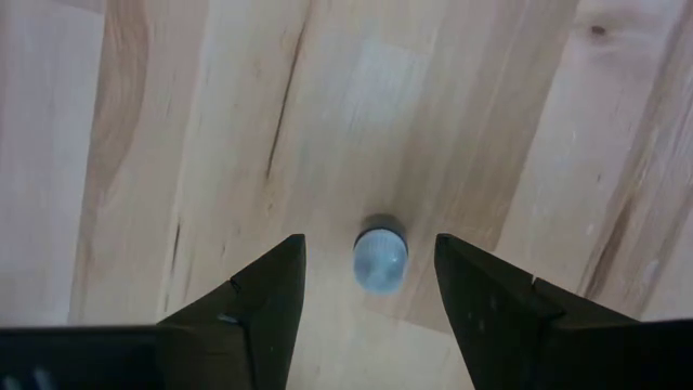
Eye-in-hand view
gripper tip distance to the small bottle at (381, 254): 0.6 centimetres
